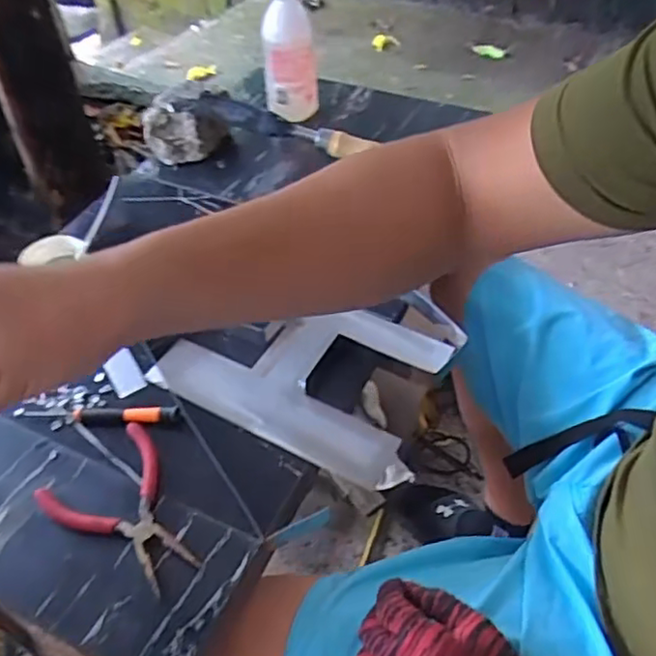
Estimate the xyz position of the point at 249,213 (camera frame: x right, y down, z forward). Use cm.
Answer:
(-4.4, -6.4, 35.6)

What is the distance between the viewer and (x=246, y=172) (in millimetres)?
855

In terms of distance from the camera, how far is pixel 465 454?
48.38 inches

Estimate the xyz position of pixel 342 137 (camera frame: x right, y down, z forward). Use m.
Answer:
(0.018, -0.240, 0.807)

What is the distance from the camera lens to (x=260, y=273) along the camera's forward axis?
356 millimetres

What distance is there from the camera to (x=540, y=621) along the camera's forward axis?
52.0cm

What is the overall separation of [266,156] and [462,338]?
0.409 meters

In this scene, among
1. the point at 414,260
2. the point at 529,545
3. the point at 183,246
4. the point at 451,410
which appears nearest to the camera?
the point at 183,246

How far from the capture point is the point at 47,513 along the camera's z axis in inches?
20.32

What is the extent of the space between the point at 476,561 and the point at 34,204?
1.220 meters

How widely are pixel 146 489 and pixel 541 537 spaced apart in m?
0.352

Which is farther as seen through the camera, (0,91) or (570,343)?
(0,91)

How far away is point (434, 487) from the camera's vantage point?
1155mm

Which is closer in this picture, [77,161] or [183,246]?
[183,246]

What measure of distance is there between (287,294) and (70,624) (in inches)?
12.04

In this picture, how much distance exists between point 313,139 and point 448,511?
648mm

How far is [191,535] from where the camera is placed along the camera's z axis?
0.513m

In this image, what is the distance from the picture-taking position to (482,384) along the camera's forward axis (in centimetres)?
79.0

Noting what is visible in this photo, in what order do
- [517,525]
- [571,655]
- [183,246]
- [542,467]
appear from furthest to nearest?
[517,525] > [542,467] > [571,655] > [183,246]

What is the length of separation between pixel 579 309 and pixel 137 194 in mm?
557

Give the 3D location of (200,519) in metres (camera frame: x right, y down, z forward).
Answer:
(-0.105, 0.157, 0.521)

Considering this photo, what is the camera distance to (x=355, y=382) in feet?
2.273

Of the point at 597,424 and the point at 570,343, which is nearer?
the point at 597,424
